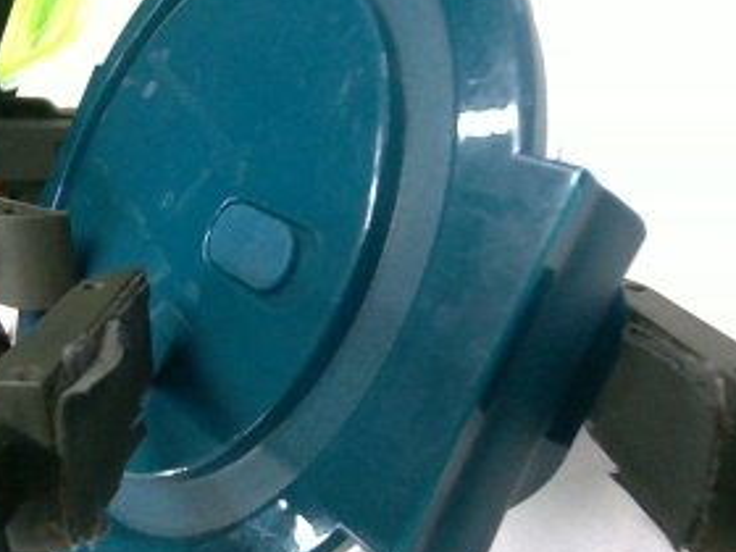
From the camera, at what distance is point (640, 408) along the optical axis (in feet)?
0.24

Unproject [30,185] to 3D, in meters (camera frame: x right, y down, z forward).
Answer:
(-0.121, -0.032, 0.192)

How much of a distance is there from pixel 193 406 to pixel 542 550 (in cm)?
8.3

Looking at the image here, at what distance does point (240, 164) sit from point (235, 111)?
11mm

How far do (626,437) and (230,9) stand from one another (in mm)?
94

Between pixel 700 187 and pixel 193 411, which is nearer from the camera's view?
pixel 193 411

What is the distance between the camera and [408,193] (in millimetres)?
68

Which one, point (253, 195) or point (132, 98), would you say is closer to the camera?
point (253, 195)

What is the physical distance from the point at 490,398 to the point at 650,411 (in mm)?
26

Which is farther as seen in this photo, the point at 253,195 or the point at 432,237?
the point at 253,195

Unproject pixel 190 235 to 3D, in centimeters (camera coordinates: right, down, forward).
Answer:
(-2.9, -0.7, 9.2)

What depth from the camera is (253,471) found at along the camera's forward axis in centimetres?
7.2

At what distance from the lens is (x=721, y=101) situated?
12.4 cm

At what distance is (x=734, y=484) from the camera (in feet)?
0.21

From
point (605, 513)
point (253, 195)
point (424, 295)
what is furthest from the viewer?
point (605, 513)

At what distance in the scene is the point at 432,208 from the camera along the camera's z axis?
0.07 m

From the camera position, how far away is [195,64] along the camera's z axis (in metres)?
0.10

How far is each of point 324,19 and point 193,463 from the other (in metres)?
0.07

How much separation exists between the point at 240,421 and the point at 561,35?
0.420 feet

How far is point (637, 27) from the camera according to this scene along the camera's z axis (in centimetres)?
13.9

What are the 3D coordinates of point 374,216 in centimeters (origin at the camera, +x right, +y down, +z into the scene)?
(0.1, -0.7, 6.9)

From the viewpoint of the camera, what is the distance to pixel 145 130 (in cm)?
11.8

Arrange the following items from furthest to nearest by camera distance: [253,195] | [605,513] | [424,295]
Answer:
[605,513]
[253,195]
[424,295]
